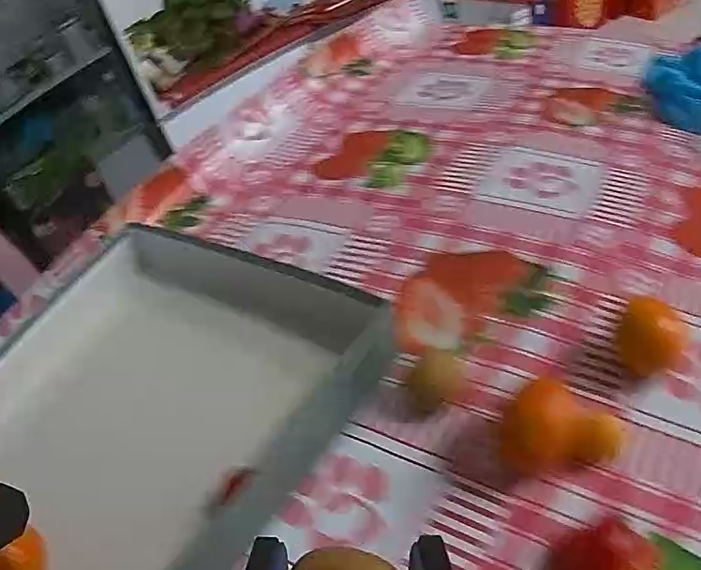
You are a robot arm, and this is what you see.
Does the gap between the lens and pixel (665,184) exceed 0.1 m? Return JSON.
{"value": true}
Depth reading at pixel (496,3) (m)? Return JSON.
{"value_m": 1.839}
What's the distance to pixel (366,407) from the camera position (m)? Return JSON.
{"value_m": 0.254}
